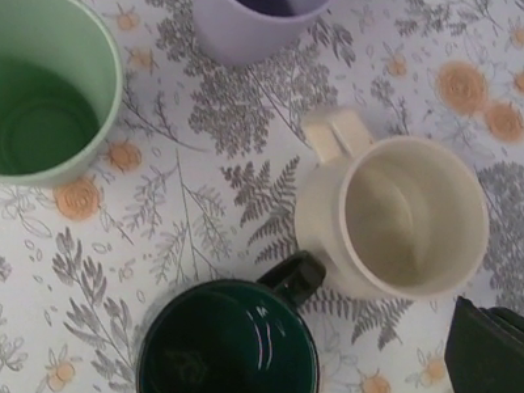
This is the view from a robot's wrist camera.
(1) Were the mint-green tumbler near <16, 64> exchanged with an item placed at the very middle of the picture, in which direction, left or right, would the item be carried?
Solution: left
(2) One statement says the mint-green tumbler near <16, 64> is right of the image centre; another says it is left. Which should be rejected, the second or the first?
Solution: the first
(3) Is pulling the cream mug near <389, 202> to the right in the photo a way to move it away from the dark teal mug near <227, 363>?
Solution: yes
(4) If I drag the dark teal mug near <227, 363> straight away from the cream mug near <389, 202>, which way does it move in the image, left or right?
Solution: left
